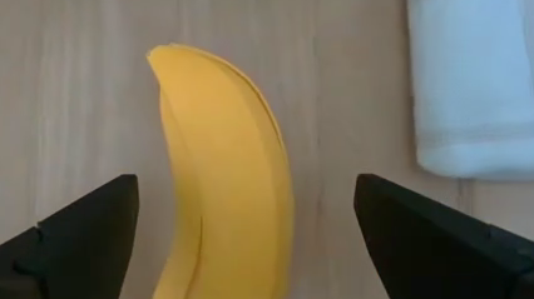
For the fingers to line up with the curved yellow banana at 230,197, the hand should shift 0.006 m left.
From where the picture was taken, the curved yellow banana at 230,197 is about 0.109 m away.
